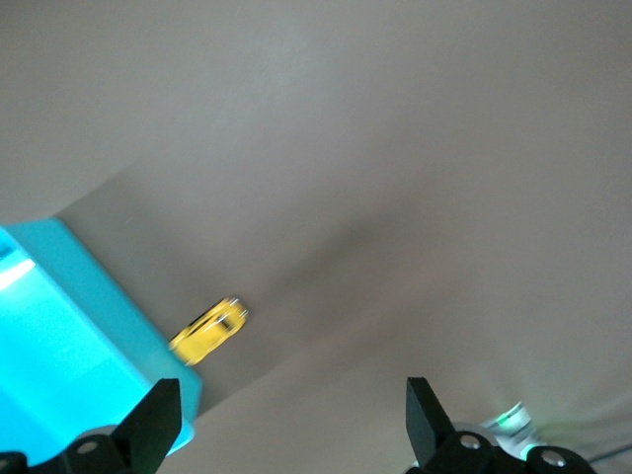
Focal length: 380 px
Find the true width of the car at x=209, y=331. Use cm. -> 4.7
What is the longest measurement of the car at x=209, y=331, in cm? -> 11.6
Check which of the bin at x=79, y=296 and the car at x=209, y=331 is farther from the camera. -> car
